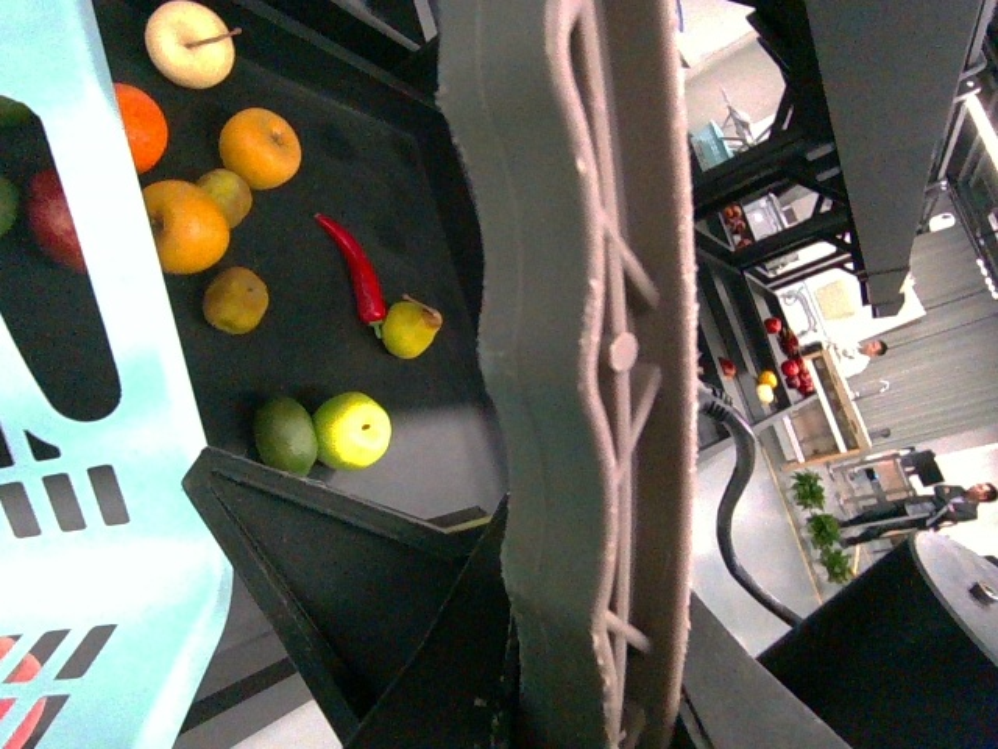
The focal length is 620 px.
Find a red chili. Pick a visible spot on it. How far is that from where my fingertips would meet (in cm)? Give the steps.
Where the fingertips would meet: at (552, 511), depth ~ 10.2 cm
Red chili: at (356, 270), depth ~ 73.3 cm
Forward = object depth - fingertip depth = 73.3 - 10.2 = 63.1 cm
Right of the fingertips ~ -17.5 cm
Down from the fingertips ~ -15.0 cm
Distance = sqrt(forward**2 + right**2 + down**2) = sqrt(63.1**2 + (-17.5)**2 + (-15.0)**2) = 67.2 cm
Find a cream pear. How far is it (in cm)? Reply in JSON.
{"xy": [189, 41], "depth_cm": 59.1}
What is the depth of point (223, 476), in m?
0.12
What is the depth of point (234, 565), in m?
0.12
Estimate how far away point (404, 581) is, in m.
0.11
